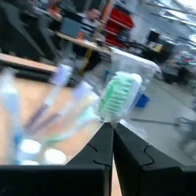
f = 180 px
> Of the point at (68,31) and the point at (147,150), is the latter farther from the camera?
No
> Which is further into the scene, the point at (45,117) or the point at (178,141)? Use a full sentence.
Between the point at (45,117) and the point at (178,141), the greater distance from the camera belongs to the point at (178,141).
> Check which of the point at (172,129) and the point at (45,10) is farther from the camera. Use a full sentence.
Comparing the point at (45,10) and the point at (172,129), the more distant object is the point at (172,129).
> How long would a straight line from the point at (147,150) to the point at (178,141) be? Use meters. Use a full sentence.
Measured point to point, the point at (147,150) and the point at (178,141) are 2.9 metres apart.
